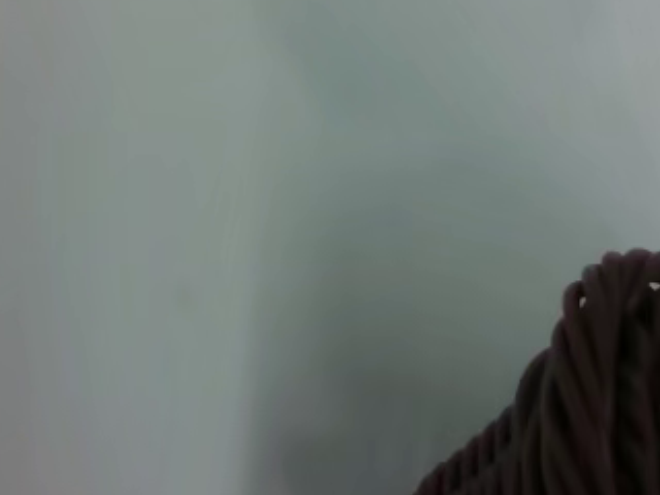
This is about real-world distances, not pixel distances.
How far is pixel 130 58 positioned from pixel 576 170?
0.154 m

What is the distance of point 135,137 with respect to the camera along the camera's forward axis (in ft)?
0.992

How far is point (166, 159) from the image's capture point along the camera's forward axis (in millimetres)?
306

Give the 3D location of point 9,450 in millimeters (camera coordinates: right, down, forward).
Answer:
(-65, 41, 252)

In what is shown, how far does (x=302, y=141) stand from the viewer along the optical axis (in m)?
0.335

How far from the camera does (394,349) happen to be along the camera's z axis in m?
0.328

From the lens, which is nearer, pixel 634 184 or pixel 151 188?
pixel 151 188

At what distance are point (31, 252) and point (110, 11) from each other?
7.4 cm

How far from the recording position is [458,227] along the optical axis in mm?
358

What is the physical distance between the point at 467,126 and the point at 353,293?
0.252 ft

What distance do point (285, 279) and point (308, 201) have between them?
0.025m

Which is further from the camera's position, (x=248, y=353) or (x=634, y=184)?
(x=634, y=184)

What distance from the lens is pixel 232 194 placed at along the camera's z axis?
0.315 meters

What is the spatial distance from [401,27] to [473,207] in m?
0.058

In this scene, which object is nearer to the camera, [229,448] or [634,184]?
[229,448]

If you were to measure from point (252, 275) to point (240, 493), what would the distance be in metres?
0.056

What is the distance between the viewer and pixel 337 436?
30.5 cm

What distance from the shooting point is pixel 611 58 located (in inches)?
16.85

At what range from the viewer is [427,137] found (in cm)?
36.4

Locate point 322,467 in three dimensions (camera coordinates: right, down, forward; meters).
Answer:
(-0.002, 0.052, 0.298)

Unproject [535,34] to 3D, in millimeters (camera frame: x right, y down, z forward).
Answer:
(66, -69, 410)
